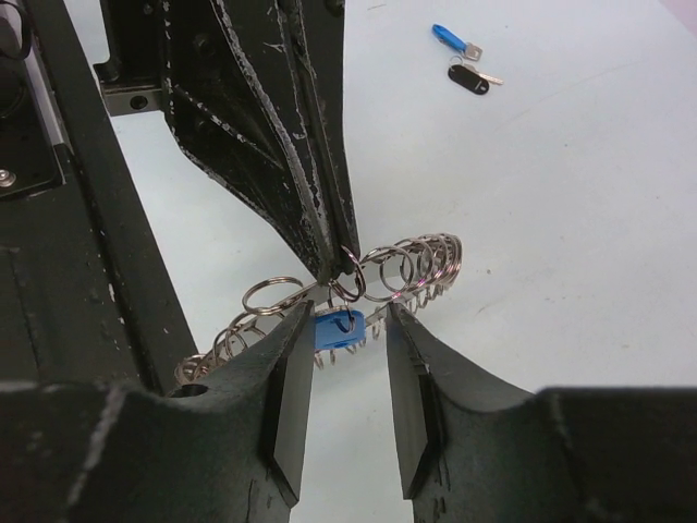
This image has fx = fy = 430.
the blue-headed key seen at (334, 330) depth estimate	15 centimeters
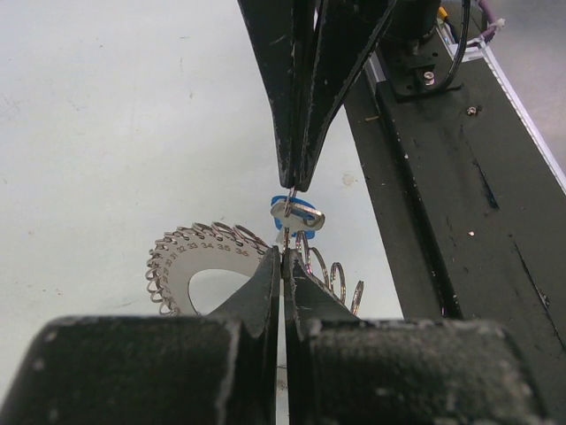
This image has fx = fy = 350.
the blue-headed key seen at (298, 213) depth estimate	16 centimeters
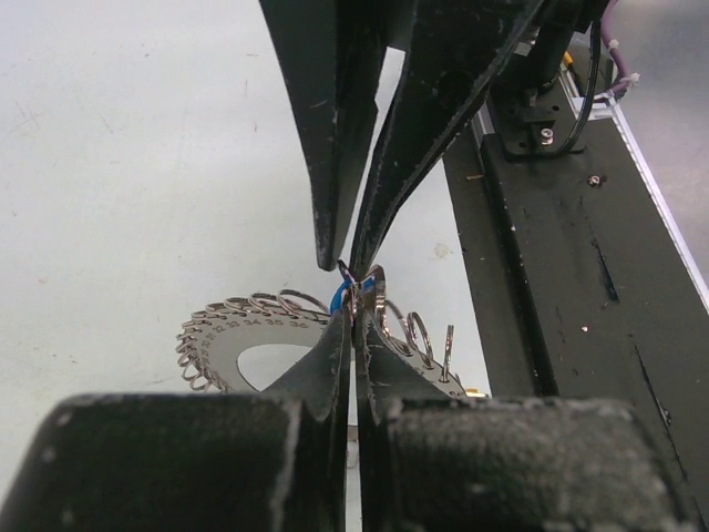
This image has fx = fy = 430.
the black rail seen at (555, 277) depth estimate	32 centimeters
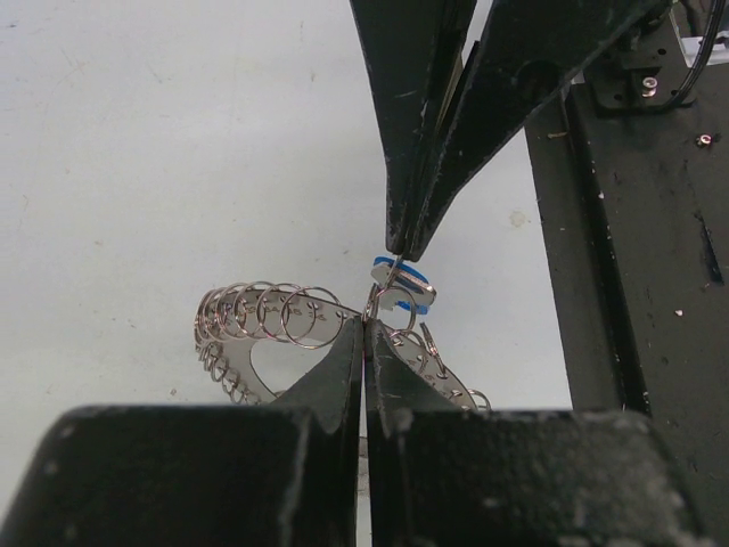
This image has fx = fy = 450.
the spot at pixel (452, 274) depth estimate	30 centimeters
